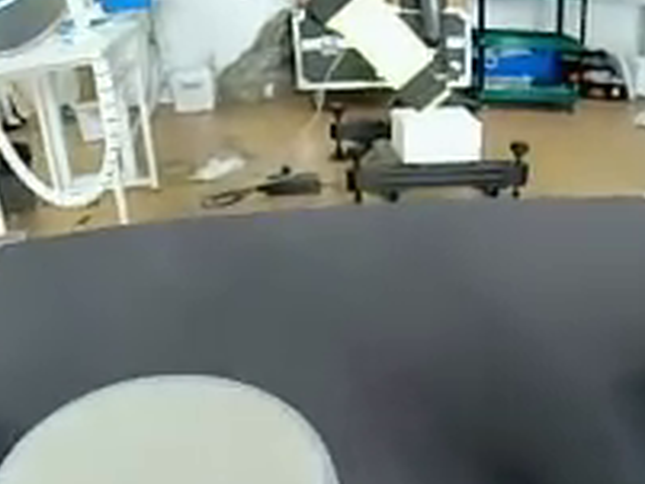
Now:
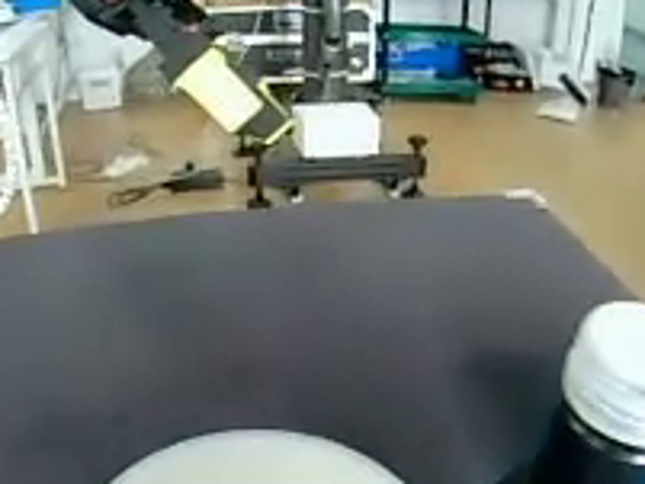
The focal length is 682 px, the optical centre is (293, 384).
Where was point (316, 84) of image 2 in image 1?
[415, 88]
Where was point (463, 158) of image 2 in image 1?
[564, 166]
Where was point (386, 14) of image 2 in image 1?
[482, 19]
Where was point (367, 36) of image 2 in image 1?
[463, 42]
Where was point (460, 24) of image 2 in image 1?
[555, 29]
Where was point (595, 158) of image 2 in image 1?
out of view
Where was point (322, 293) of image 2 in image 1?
[461, 294]
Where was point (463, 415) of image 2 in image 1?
[632, 439]
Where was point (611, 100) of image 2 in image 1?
out of view
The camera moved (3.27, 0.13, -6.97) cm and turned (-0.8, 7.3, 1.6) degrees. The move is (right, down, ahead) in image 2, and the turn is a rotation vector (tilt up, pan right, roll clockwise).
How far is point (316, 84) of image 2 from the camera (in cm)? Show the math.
In image 1: (415, 88)
Lens distortion: too large to triangulate
Estimated depth ≈ 256.5 cm
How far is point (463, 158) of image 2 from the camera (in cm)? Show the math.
In image 1: (564, 166)
Lens distortion: too large to triangulate
Estimated depth ≈ 300.6 cm
